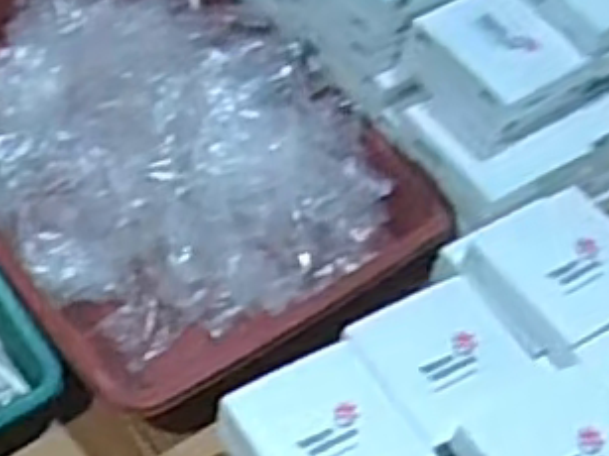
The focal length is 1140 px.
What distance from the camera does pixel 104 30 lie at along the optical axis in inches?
31.46

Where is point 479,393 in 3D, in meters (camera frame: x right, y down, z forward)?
(0.093, 0.090, 0.638)

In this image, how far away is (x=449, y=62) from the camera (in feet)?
2.365

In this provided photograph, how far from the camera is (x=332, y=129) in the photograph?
2.470 ft

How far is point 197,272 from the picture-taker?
716 millimetres

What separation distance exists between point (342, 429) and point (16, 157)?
0.277 m

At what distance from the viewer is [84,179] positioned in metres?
0.717

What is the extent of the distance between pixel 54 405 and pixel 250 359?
127mm

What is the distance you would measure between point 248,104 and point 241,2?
11.0cm

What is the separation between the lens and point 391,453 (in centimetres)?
61.3

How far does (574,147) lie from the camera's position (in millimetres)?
742

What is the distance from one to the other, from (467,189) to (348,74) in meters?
0.109

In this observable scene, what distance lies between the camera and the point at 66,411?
2.139ft

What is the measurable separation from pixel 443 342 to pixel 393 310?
3.5cm

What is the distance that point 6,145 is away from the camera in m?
0.723

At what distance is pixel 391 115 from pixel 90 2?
0.752ft

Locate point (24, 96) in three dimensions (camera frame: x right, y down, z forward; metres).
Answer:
(-0.192, -0.091, 0.773)

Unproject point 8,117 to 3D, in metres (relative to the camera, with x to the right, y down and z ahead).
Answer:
(-0.199, -0.075, 0.758)
